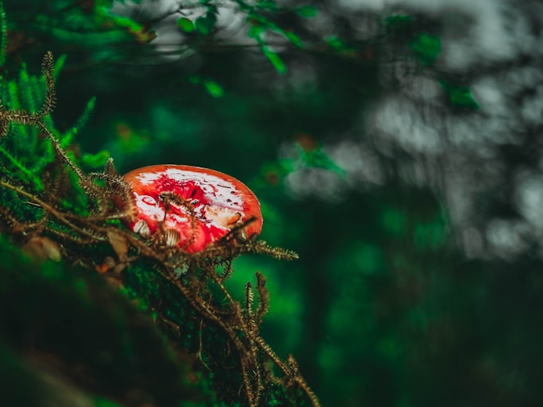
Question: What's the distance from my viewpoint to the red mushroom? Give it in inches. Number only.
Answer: 12.8

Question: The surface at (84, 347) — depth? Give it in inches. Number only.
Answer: 17.2

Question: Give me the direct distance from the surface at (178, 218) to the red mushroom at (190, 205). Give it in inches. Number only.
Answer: 0.4

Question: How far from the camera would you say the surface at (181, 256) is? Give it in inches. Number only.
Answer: 12.0

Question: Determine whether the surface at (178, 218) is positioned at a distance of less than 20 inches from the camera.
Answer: Yes.

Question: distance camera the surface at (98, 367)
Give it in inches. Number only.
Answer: 18.0

